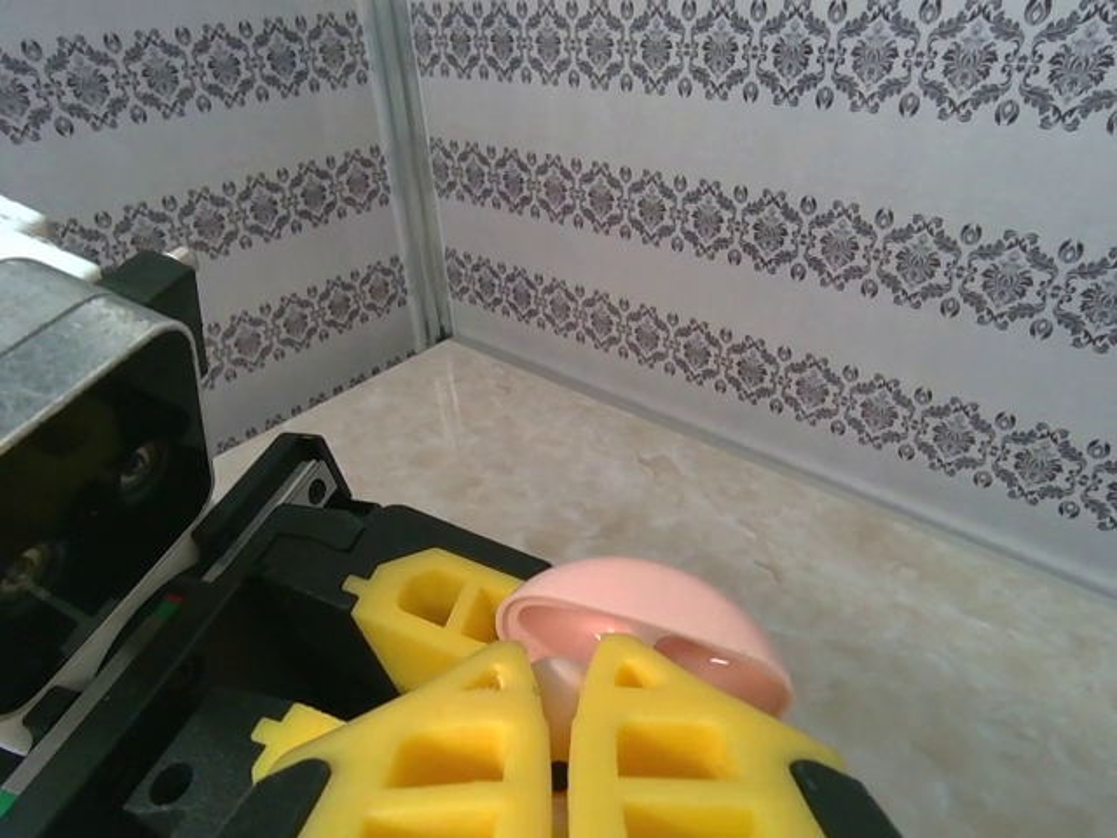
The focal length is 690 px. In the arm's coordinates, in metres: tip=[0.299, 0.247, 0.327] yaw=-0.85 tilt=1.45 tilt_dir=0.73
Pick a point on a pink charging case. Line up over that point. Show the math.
Pink charging case: at (561, 611)
Going straight down, the gripper lands: below the picture
Offset right in the picture ≈ 0.000 m
Offset up in the picture ≈ 0.017 m
Picture right, in the arm's axes = (cos(yaw), sin(yaw)) = (cos(-0.85), sin(-0.85)) = (0.660, -0.751)
Picture up, in the arm's axes = (-sin(yaw), cos(yaw)) = (0.751, 0.660)
Move = offset right × picture right + offset up × picture up = 0.000 × (0.660, -0.751) + 0.017 × (0.751, 0.660) = (0.013, 0.011) m
Target = tip + move = (0.299, 0.247) + (0.013, 0.011) = (0.312, 0.258) m
Length of the move = √(0.013² + 0.011²) = 0.017 m
Lined up before the move (within 0.02 m)? 0.017 < 0.02, so yes
